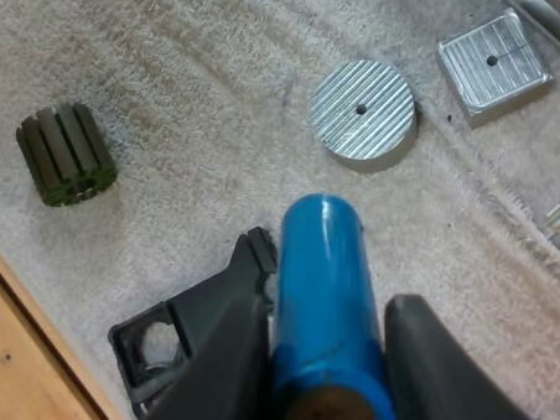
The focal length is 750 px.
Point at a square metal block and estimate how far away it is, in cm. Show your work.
Position in the image: (493, 67)
Edges: (453, 88), (533, 48)
Size in the image = √((533 - 453)² + (88 - 48)²) = 89 px
Physical size ≈ 4.0 cm
Depth = focal length · physical size / size in the image = 750 · 4.0 / 89 = 33.7 cm
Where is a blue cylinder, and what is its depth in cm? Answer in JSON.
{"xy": [328, 361], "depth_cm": 9.5}
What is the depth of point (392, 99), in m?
0.355
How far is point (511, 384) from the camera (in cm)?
34.0
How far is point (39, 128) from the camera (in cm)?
38.6
